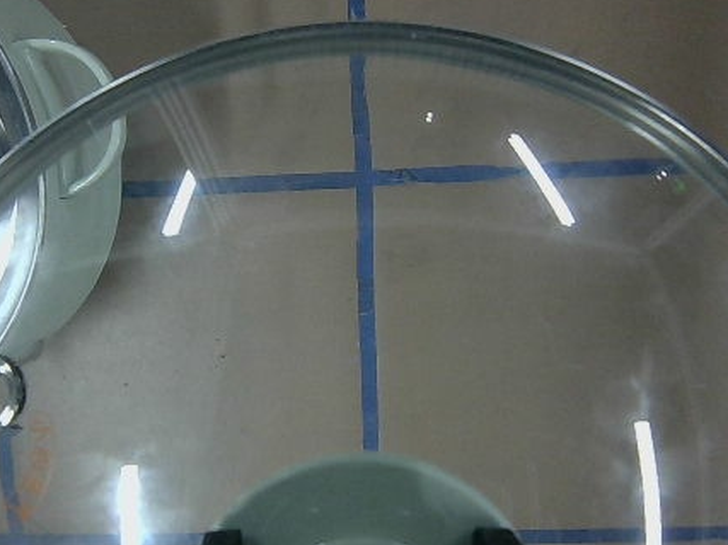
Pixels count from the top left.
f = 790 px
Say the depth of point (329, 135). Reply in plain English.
It's about 475 mm away.
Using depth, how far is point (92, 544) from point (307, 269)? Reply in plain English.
Close to 209 mm.
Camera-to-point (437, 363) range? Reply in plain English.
Depth: 502 mm.
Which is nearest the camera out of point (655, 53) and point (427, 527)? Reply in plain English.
That would be point (427, 527).
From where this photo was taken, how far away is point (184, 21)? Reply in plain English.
461 mm or so.
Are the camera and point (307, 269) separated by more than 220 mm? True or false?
True.
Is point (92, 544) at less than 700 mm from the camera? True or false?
True.
